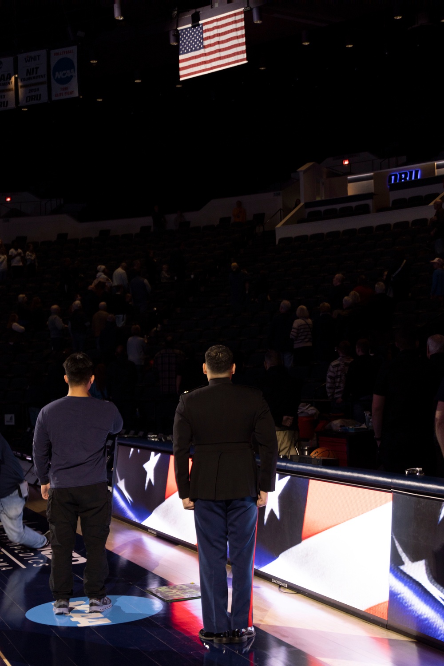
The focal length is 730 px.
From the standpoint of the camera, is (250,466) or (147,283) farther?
(147,283)

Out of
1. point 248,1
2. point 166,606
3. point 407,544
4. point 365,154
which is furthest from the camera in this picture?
point 365,154

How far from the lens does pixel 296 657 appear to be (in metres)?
3.57

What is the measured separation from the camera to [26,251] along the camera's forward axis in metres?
20.7

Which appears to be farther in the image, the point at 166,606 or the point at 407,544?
the point at 166,606

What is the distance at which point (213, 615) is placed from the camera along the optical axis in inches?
148

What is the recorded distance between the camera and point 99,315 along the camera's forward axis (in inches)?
551

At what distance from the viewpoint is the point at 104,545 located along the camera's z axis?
442cm

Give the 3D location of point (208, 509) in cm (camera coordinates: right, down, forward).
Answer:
(-7, 90, 375)

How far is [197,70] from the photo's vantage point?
14023 millimetres

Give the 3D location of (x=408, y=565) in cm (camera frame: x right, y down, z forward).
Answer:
(94, 117, 369)

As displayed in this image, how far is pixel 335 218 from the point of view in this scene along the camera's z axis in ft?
59.6

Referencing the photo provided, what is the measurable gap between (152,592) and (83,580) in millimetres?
464

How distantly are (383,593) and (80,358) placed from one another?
2.18 meters

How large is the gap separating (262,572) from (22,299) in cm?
1238

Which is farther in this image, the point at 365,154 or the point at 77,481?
the point at 365,154

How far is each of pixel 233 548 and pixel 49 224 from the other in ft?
71.1

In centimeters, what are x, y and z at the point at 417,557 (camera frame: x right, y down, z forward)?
(97, 112, 365)

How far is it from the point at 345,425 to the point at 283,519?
218 cm

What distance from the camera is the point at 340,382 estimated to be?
26.1 ft

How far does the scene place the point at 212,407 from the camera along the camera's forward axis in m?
3.74

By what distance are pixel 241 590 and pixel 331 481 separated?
946 mm

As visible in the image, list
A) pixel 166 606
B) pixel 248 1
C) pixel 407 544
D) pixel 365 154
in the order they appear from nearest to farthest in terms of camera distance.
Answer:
pixel 407 544
pixel 166 606
pixel 248 1
pixel 365 154
